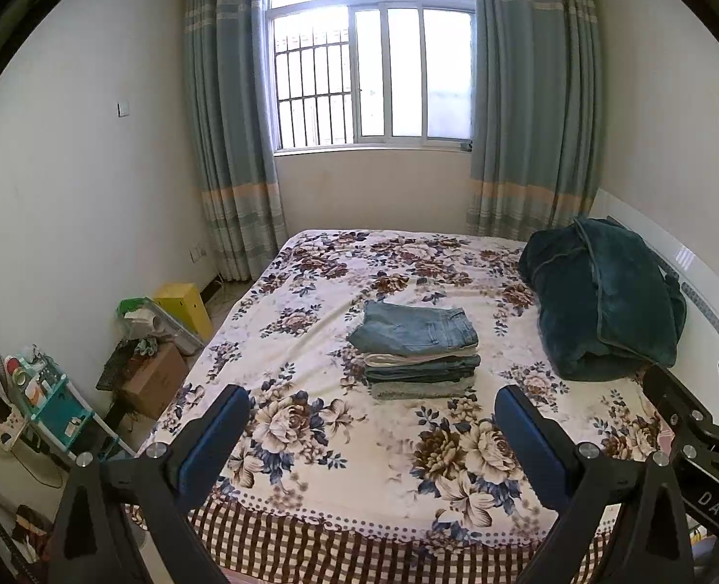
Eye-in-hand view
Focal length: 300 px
[request] Which would the camera see as farther away: the bed at (320, 456) or the spot at pixel (309, 152)?
[reply] The spot at pixel (309, 152) sits farther back.
[request] Give a pixel on the dark green blanket, and its distance along the optical axis in meters.
[reply] (607, 300), 0.74 m
[request] Work out how far the spot at pixel (479, 91) is from the camera's viewpoint.
[reply] 1.38 m or so.
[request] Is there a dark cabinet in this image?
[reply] No.
[request] Estimate how far from the lens the spot at pixel (483, 189) is.
[reply] Approximately 1.70 m.
